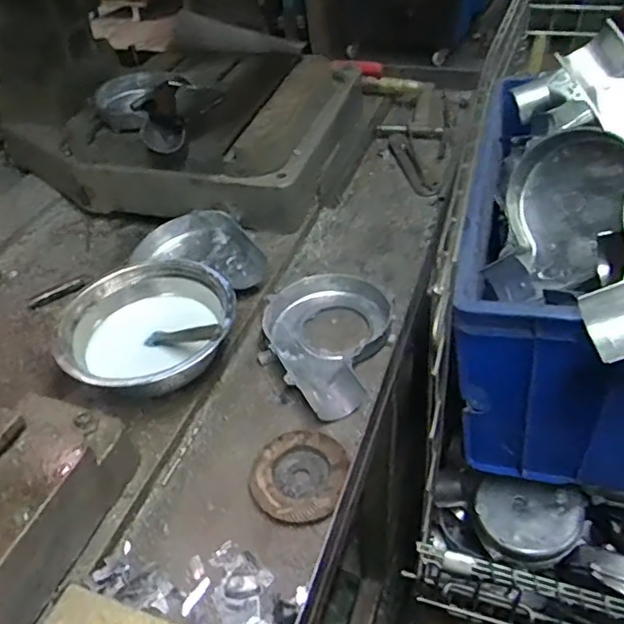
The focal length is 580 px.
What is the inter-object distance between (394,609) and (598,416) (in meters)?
0.73

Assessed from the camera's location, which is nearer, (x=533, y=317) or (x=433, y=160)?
(x=533, y=317)

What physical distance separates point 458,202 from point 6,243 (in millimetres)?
688

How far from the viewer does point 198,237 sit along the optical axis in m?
0.83

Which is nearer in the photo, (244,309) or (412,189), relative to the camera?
(244,309)

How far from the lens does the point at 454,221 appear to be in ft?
1.77

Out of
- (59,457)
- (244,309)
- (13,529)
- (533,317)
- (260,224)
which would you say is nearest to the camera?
(13,529)

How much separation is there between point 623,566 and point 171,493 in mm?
545

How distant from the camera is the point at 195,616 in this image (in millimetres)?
474

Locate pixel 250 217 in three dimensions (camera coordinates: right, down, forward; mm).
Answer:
(-87, -134, 821)

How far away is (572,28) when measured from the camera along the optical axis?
1218 mm

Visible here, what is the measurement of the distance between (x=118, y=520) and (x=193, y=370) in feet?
0.54

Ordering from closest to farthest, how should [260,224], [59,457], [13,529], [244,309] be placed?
[13,529] → [59,457] → [244,309] → [260,224]

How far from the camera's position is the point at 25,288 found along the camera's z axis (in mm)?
815

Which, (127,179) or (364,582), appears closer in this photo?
(127,179)

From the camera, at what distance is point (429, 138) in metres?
1.06

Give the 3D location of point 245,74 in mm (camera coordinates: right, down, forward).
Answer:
(-114, -408, 999)

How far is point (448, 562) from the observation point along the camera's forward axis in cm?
72.0

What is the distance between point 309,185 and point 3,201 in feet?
1.70

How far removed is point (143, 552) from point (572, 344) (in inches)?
17.20

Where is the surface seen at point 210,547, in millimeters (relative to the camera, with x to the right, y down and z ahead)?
(-91, 210, 518)

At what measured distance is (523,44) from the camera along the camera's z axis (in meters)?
1.25

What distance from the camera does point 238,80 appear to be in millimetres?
991
